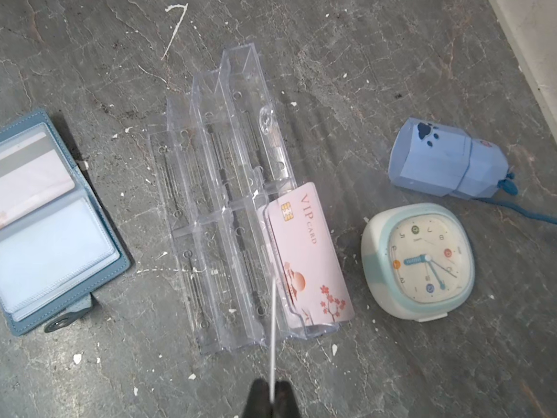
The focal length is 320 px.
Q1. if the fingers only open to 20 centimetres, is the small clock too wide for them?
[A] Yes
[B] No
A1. B

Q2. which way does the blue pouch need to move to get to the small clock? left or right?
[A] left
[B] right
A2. B

